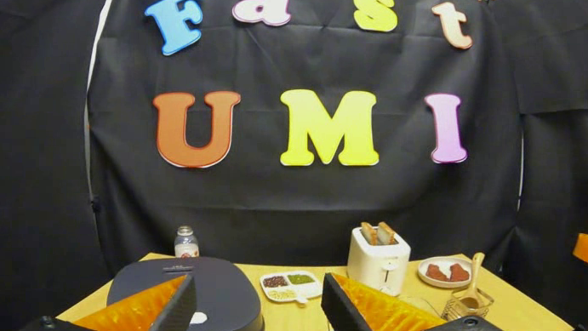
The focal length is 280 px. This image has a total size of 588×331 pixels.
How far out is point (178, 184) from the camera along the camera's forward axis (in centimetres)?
81.3

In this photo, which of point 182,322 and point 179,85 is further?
point 179,85

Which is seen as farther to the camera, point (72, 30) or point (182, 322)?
point (72, 30)

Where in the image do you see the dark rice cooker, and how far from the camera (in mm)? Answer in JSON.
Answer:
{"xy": [211, 316], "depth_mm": 251}

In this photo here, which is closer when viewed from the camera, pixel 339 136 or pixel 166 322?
pixel 166 322

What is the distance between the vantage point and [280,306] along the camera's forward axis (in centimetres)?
54.4

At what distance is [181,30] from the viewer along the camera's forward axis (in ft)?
2.572

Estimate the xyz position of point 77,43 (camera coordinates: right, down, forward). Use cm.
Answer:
(-80.1, -52.6, 67.7)

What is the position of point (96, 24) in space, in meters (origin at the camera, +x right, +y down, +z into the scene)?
(-0.782, -0.658, 0.739)

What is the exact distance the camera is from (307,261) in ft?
2.736

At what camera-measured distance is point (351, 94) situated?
845mm

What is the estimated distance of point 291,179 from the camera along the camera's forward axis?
837 mm

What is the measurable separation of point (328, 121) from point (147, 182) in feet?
2.071

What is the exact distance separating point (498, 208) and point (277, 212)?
83.0 centimetres

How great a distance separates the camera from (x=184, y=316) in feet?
0.349

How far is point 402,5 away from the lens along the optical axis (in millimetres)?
834

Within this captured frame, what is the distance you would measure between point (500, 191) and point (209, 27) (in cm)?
125.4

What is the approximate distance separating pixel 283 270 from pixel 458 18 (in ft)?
4.176

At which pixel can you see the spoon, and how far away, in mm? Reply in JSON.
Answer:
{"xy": [476, 271], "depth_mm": 399}
